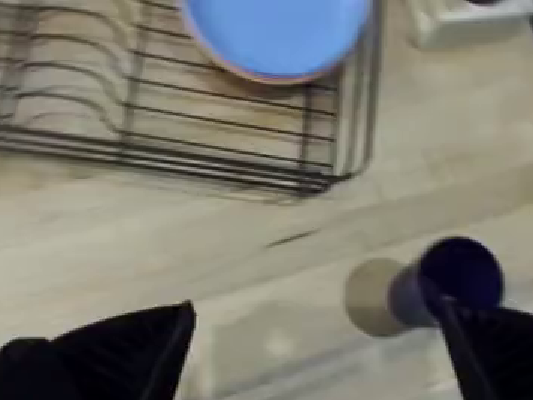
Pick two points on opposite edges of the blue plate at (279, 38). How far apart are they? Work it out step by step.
Actual size ≈ 14.7 cm
Edges: (197, 38), (357, 38)
Apparent size = 357 − 197 = 160 px
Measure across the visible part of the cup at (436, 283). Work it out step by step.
Actual size ≈ 9.9 cm
Edges: (389, 298), (497, 264)
Apparent size = √((497 − 389)² + (298 − 264)²) = 113 px
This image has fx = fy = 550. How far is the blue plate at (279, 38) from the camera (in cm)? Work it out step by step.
Distance from the camera = focal length × actual size ÷ apparent size = 550 × 14.7 ÷ 160 = 50.5 cm
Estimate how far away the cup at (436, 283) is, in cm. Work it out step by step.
Distance from the camera = focal length × actual size ÷ apparent size = 550 × 9.9 ÷ 113 = 48.2 cm
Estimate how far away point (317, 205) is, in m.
0.532
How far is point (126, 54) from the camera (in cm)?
52.8
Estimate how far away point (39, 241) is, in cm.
47.8
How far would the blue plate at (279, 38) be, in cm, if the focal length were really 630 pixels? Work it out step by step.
Distance from the camera = focal length × actual size ÷ apparent size = 630 × 14.7 ÷ 160 = 57.9 cm
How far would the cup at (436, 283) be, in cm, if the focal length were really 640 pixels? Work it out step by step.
Distance from the camera = focal length × actual size ÷ apparent size = 640 × 9.9 ÷ 113 = 56.1 cm
